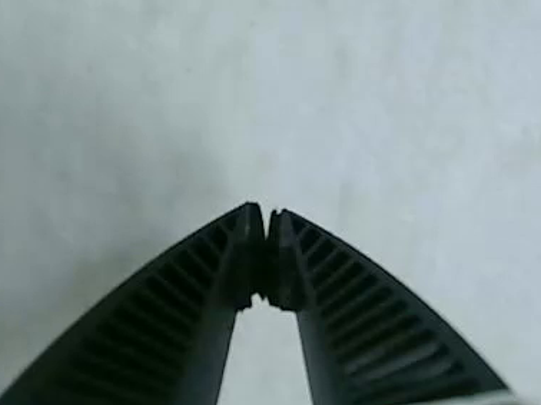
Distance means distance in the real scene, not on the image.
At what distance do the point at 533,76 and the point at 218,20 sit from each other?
0.10 meters

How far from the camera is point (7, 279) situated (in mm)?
147

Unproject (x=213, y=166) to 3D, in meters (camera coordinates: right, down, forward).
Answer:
(-0.014, -0.009, 0.159)

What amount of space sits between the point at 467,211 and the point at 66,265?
0.358 feet

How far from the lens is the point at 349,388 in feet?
0.30

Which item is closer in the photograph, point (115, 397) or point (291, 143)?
point (115, 397)

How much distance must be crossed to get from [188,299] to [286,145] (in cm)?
6.6

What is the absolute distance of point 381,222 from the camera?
17.7 centimetres

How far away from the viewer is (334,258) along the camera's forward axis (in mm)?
115

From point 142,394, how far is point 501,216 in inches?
5.21

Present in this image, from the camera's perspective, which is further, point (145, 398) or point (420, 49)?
point (420, 49)

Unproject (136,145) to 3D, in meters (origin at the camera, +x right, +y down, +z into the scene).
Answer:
(-0.031, -0.014, 0.153)

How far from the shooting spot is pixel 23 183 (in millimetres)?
147

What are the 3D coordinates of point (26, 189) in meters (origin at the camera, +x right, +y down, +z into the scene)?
(-0.054, -0.003, 0.147)

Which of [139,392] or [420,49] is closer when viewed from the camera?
[139,392]

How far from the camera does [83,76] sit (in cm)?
14.9

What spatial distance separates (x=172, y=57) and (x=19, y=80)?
0.112ft

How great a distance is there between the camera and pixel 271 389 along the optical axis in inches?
6.84

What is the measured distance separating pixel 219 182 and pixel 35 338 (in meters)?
0.05

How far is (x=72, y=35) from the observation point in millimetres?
149

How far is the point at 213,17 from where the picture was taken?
158 mm
